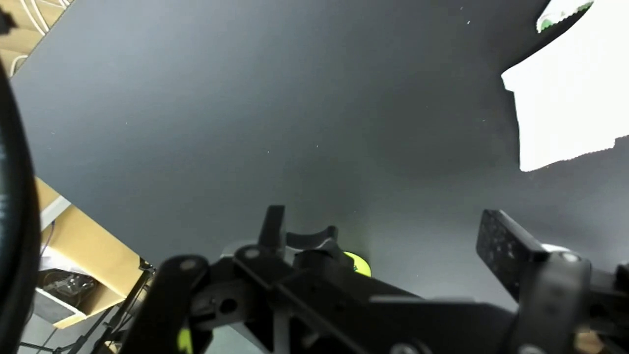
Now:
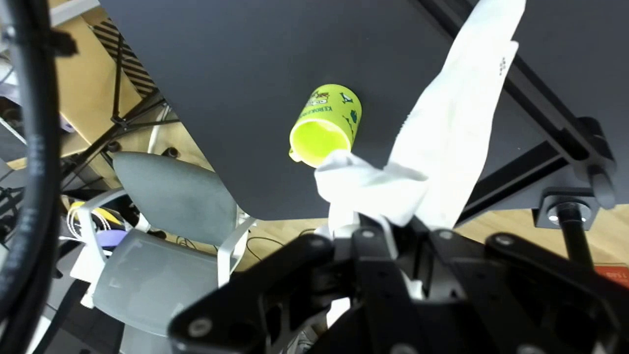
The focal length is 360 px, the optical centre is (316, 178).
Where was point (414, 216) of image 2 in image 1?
moved
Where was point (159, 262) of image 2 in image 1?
out of view
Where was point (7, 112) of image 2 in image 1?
[46, 280]
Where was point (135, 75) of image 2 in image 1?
hidden
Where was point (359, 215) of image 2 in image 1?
moved
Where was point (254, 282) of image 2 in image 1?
on the gripper
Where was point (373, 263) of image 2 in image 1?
on the gripper
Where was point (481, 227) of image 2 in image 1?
hidden
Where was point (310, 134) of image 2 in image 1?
hidden
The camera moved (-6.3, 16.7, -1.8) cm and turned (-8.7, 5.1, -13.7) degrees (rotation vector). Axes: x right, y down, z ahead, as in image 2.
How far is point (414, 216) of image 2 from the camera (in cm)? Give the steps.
Same point in image 1: it moved, so can't triangulate
Estimated depth: about 14.7 cm
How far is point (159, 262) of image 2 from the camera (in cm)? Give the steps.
Same point in image 1: out of view, so can't triangulate
Estimated depth: about 167.4 cm
